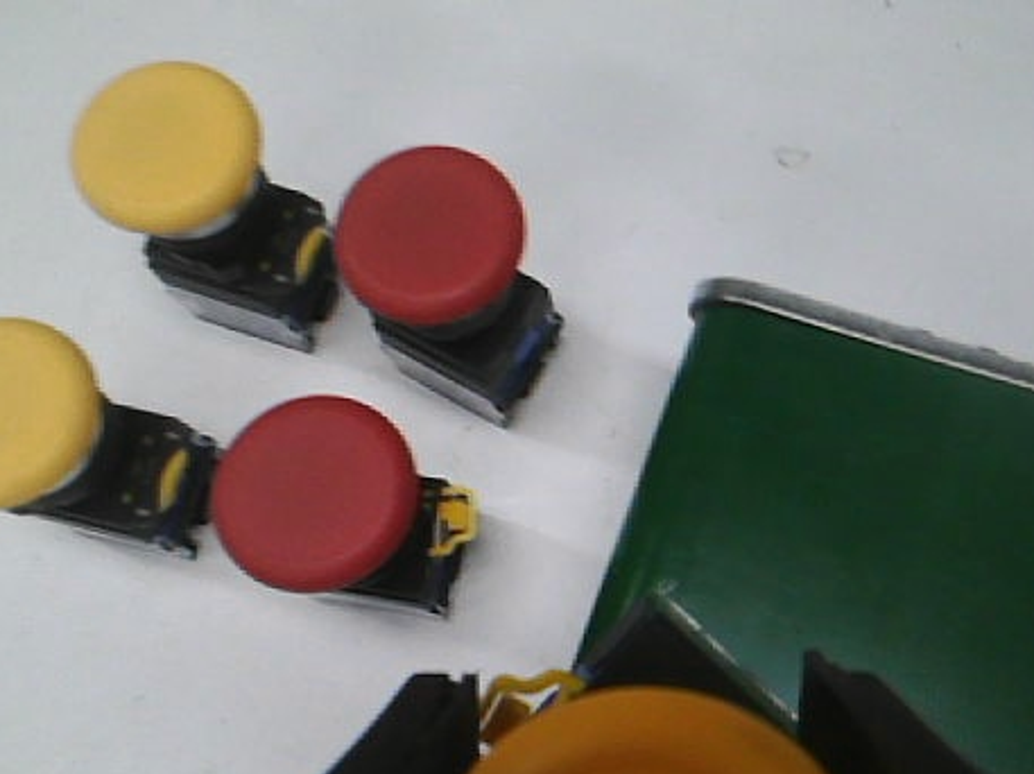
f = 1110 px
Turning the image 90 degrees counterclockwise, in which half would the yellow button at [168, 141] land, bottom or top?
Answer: bottom
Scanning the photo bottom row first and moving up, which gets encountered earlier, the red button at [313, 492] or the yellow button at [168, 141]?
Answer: the red button
